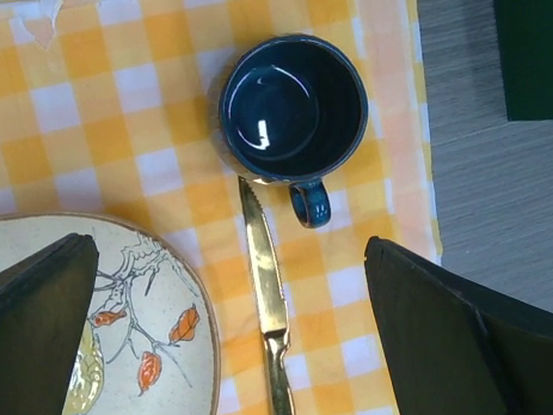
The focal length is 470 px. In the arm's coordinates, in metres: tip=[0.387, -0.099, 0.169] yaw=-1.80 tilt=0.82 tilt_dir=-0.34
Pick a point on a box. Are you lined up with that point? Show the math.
Box: at (547, 29)
Where the gripper would land if lowered straight down: (203, 200)
Error right in the image ≈ 0.202 m
Error up in the image ≈ 0.105 m
Image right, in the arm's axes = (cos(yaw), sin(yaw)) = (cos(-1.80), sin(-1.80)) = (-0.227, -0.974)
Image up, in the arm's axes = (-sin(yaw), cos(yaw)) = (0.974, -0.227)
Move = error right × image right + error up × image up = 0.202 × (-0.227, -0.974) + 0.105 × (0.974, -0.227) = (0.056, -0.221) m
Goal = tip + move = (0.387, -0.099) + (0.056, -0.221) = (0.443, -0.320) m
Distance to move = √(0.056² + (-0.221)²) = 0.228 m
Lined up (within 0.02 m)? 0.228 ≥ 0.02, so no
